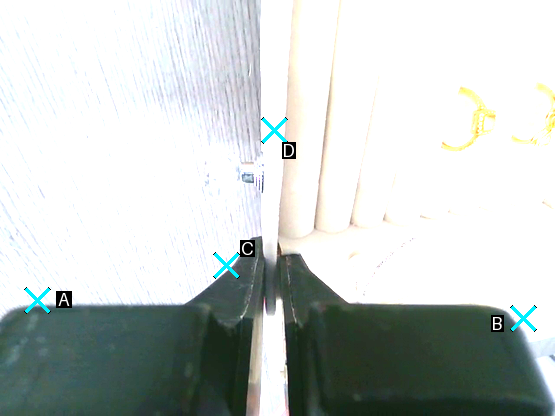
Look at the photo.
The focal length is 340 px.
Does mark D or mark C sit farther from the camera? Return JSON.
{"estimate": "mark C"}
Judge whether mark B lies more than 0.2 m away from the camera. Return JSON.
{"estimate": true}
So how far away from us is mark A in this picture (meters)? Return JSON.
{"estimate_m": 0.235}
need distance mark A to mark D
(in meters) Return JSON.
{"estimate_m": 0.231}
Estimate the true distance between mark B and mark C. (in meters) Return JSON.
{"estimate_m": 0.366}
